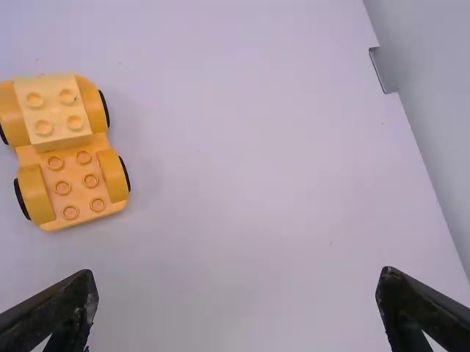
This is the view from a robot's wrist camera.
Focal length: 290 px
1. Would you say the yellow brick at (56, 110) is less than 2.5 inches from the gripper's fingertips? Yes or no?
No.
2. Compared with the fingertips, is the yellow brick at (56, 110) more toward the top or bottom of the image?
Top.
